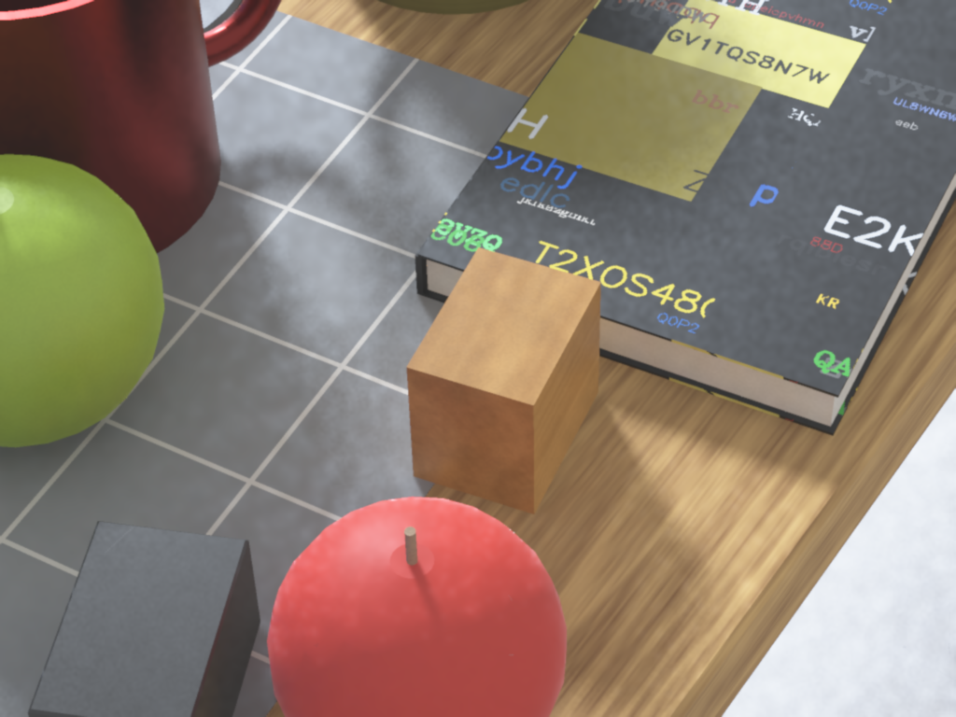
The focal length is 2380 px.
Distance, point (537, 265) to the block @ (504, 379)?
40 millimetres

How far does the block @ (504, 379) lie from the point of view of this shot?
578 millimetres

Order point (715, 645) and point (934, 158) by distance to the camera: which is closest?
point (715, 645)

